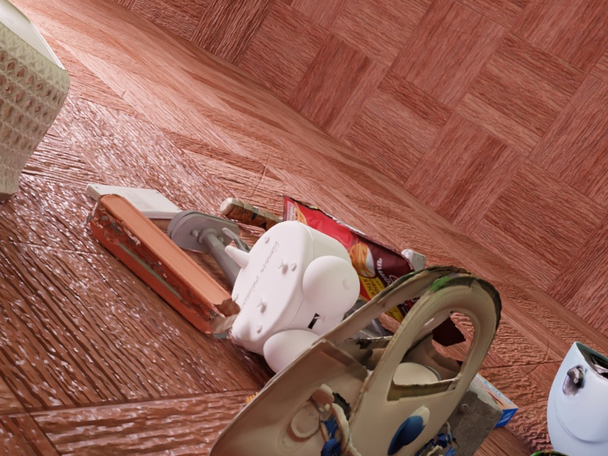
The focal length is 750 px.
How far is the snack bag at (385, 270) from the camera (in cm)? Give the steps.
Opposite edges: (284, 196), (464, 340)
Physical size across the view ~ 22.9 cm
Size in the image = sqrt((464 - 284)**2 + (340 - 196)**2) = 231 px
Distance = focal length * physical size / size in the image = 750 * 22.9 / 231 = 74.4 cm
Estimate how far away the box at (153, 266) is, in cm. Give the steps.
Opposite edges: (95, 204), (231, 325)
Physical size across the view ~ 17.0 cm
Size in the image = sqrt((231 - 95)**2 + (325 - 204)**2) = 182 px
Distance = focal length * physical size / size in the image = 750 * 17.0 / 182 = 70.1 cm
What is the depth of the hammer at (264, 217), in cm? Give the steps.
Opposite edges: (220, 205), (425, 266)
Physical size across the view ~ 31.3 cm
Size in the image = sqrt((425 - 220)**2 + (266 - 205)**2) = 214 px
Distance = focal length * physical size / size in the image = 750 * 31.3 / 214 = 109.7 cm
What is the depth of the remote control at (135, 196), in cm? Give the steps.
Opposite edges: (90, 183), (177, 213)
Physical size across the view ~ 10.6 cm
Size in the image = sqrt((177 - 90)**2 + (213 - 183)**2) = 92 px
Distance = focal length * physical size / size in the image = 750 * 10.6 / 92 = 86.4 cm
